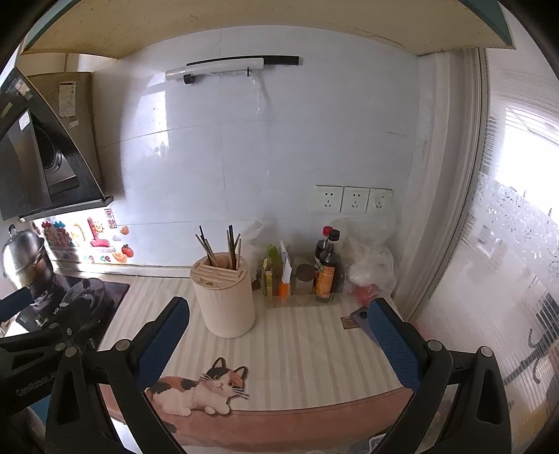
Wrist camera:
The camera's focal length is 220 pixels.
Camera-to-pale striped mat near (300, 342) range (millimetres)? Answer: 541 mm
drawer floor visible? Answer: Nope
